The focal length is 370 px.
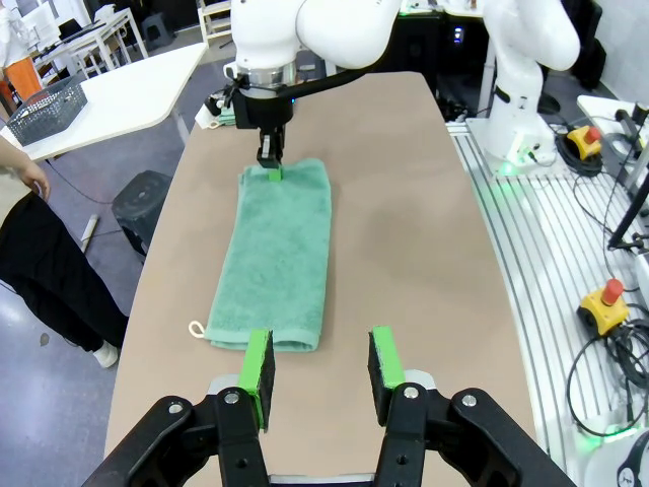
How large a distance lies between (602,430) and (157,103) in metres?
1.35

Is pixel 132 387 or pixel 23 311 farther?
pixel 23 311

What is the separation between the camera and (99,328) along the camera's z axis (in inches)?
45.14

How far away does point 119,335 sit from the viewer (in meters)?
1.24

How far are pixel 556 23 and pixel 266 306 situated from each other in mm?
684

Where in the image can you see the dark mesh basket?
(46, 108)

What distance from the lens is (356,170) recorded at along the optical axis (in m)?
0.68

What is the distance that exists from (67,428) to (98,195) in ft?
5.09

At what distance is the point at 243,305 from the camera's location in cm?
52.7

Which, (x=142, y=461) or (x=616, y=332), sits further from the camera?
(x=616, y=332)

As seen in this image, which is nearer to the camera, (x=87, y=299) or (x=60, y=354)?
(x=87, y=299)

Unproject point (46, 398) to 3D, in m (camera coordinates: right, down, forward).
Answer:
(-1.326, 0.701, 1.319)

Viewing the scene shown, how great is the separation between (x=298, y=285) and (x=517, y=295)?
1.377 ft

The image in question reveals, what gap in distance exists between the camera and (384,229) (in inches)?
23.08

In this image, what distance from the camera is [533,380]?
533mm

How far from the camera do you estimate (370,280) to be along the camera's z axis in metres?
0.54

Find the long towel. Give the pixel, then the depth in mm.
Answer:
(278, 249), 582 mm

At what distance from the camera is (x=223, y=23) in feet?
10.25

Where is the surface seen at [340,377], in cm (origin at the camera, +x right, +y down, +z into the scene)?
(2.4, 16.1, 45.5)
